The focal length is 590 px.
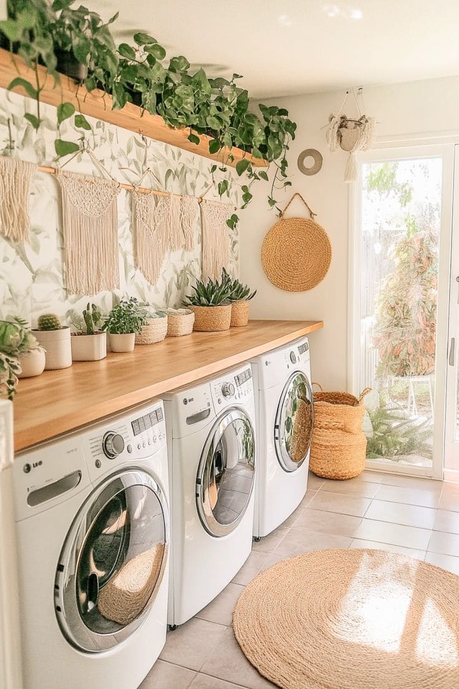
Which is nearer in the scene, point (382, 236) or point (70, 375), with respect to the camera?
point (70, 375)

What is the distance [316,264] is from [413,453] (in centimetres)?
136

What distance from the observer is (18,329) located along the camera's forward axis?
1.77m

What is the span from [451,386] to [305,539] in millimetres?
1420

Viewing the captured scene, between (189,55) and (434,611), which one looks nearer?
(434,611)

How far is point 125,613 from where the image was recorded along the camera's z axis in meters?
1.71

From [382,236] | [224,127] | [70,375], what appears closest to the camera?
[70,375]

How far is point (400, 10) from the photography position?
2.40 metres

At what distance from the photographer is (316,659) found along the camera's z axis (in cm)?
201

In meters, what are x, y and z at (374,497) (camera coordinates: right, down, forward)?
(0.84, 0.88, 3.39)

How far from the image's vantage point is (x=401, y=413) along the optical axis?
3.77 meters

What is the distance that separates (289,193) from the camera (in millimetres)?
3848

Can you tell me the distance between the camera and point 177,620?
6.96 feet

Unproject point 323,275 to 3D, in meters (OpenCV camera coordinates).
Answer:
(0.61, -0.44, 3.79)

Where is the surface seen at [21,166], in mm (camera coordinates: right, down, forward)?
(-752, -641, 2121)

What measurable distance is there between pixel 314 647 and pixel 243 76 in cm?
280

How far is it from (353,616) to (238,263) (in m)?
2.43

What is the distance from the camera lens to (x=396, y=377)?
12.3 ft

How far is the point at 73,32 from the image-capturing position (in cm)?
190

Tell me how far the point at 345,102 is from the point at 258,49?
0.99 metres

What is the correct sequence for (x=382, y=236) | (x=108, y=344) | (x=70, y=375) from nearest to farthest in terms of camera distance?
(x=70, y=375) < (x=108, y=344) < (x=382, y=236)

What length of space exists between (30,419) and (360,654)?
142 cm

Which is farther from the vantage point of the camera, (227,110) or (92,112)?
(227,110)
